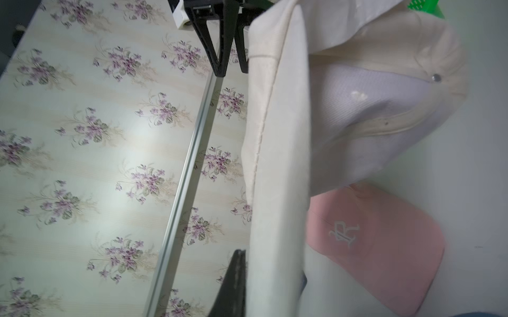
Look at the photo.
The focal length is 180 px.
How far does the hand have to reach forward to get level with the pink cap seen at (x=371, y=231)?
15.1 cm
Is the pink cap on the gripper's right or left side?
right
